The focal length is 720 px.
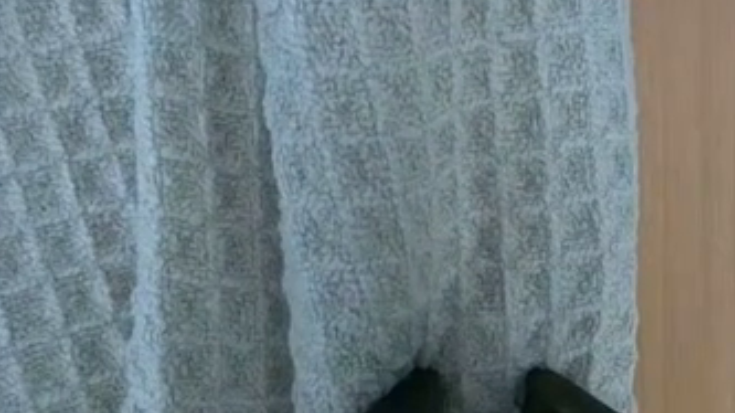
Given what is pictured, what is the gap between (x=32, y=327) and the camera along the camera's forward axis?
0.105 metres

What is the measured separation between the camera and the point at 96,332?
0.106m

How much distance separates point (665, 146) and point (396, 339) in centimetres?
5.4

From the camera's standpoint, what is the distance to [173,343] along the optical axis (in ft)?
0.337

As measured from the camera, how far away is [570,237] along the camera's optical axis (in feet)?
0.333

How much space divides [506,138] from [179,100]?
46 millimetres

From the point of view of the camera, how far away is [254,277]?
0.347 ft

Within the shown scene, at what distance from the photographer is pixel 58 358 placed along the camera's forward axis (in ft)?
0.343

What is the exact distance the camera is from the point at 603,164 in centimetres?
10.2

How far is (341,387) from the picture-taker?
99mm

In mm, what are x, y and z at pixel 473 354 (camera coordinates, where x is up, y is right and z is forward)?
(-21, 15, 100)

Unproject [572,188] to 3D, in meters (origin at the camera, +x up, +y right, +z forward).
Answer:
(0.002, 0.030, 0.102)

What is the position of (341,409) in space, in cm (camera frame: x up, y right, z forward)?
(-2.9, -0.4, 9.9)

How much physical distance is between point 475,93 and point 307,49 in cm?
2.4

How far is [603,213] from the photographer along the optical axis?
0.335 ft

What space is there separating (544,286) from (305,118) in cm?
4.1

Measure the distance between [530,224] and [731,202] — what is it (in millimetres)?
38

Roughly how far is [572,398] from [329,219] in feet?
0.132
